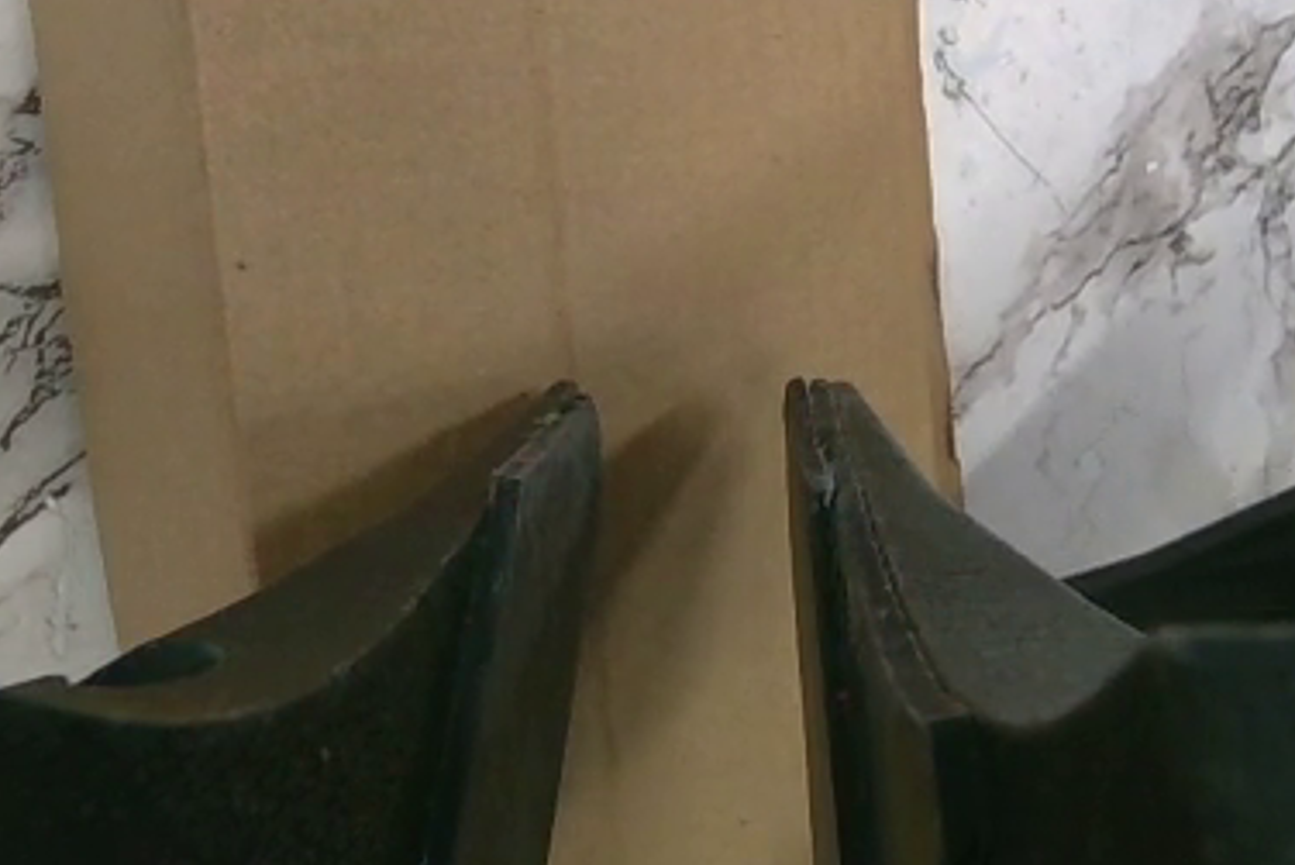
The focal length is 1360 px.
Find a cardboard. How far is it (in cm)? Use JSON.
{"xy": [477, 1], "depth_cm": 14.1}
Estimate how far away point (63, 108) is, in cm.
15.8
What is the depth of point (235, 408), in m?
0.127
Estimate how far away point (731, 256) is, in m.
0.160
